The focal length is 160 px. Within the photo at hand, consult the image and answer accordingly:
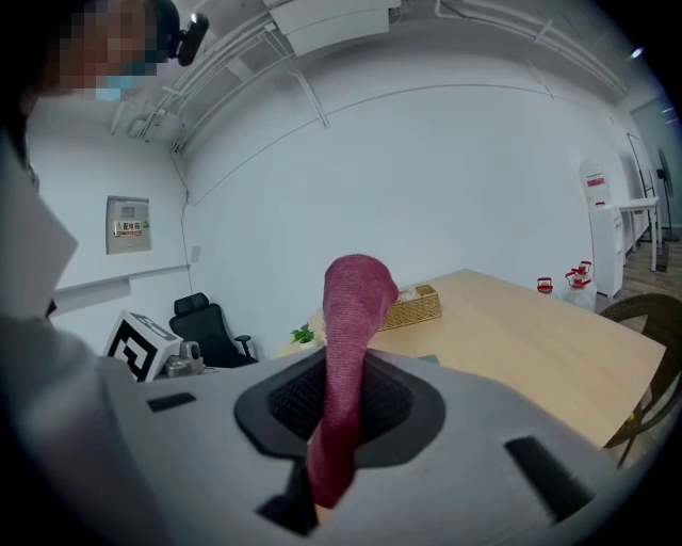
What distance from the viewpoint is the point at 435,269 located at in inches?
37.37

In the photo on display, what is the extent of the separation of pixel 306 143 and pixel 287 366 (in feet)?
4.66

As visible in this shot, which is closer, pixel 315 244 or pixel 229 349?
pixel 315 244

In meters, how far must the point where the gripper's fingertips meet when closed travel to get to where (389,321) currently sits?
0.47

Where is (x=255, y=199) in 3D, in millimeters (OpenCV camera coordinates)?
(-750, -579, 1196)

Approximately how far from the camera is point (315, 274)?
114.9 centimetres

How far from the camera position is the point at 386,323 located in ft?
1.75

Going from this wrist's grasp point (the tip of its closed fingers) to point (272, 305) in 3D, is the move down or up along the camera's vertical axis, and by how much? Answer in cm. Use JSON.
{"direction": "down", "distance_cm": 26.3}

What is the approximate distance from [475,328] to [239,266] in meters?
1.64

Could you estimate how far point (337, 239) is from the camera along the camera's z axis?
108.2cm

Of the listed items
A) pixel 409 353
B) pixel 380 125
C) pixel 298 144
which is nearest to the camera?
pixel 409 353

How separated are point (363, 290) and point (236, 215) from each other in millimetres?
1606

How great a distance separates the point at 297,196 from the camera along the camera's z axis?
110.6 centimetres

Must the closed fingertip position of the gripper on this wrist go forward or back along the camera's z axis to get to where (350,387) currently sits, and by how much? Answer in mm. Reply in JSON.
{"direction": "back", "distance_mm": 25}

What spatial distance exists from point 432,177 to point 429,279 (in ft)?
2.18

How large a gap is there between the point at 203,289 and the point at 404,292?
6.789ft

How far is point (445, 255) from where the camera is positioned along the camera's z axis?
92.1 centimetres

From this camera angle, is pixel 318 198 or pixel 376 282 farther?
pixel 318 198

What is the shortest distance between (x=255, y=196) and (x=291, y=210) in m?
0.40

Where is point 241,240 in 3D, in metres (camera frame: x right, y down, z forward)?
(-0.913, -0.248, 1.276)

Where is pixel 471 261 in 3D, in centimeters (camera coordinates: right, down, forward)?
(82.8, -4.2, 87.9)

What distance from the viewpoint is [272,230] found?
1190 millimetres

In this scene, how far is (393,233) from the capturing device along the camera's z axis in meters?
0.99

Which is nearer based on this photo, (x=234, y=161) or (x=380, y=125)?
(x=380, y=125)

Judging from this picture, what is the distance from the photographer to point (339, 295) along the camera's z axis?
0.10 metres

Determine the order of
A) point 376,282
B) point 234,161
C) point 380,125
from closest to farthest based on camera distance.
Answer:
1. point 376,282
2. point 380,125
3. point 234,161

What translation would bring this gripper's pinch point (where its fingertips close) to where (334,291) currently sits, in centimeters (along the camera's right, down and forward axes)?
(0.1, -3.8, -0.3)
